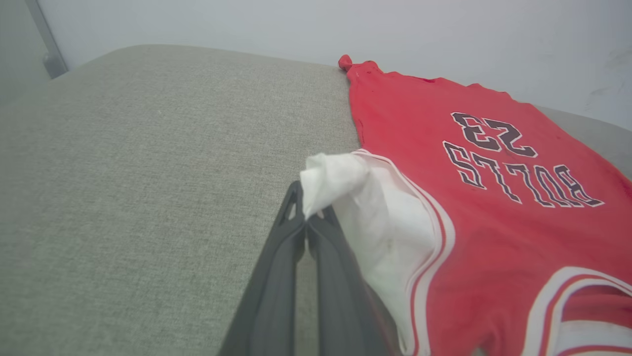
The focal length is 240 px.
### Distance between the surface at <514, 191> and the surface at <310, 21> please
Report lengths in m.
Around 0.52 m, point to point.

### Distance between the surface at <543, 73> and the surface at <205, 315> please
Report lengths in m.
Around 0.85 m, point to point.

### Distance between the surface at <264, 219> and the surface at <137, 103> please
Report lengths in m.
Around 0.20 m, point to point.

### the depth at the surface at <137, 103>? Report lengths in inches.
10 in, roughly.

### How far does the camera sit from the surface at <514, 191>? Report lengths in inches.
The surface at <514, 191> sits about 9 in away.

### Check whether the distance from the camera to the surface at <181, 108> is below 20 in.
yes

